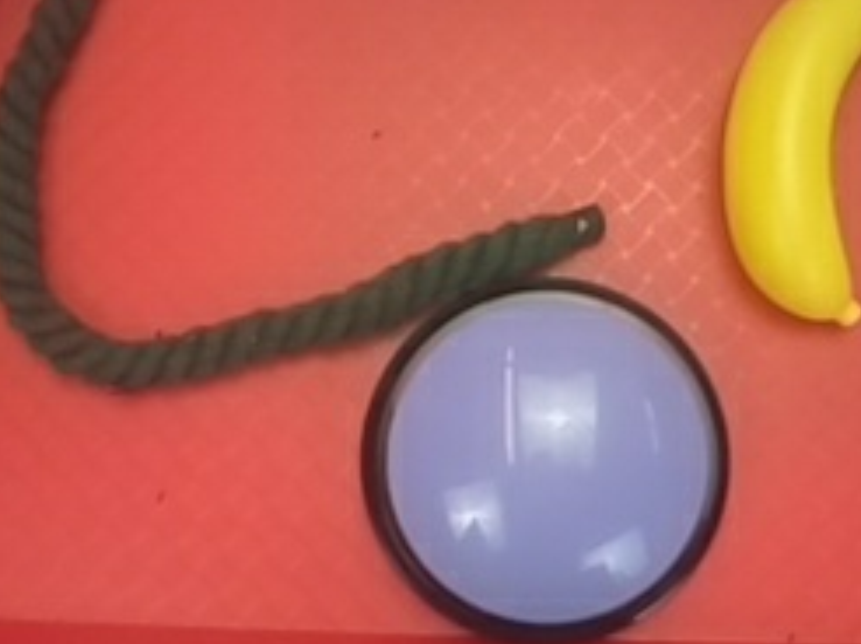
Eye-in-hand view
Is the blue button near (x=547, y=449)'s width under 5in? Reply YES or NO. YES
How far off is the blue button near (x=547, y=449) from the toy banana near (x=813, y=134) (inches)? 3.8in
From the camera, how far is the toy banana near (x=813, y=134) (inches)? 10.5in
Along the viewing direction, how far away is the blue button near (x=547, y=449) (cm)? 25.3cm
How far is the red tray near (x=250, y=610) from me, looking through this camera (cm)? 28.2cm
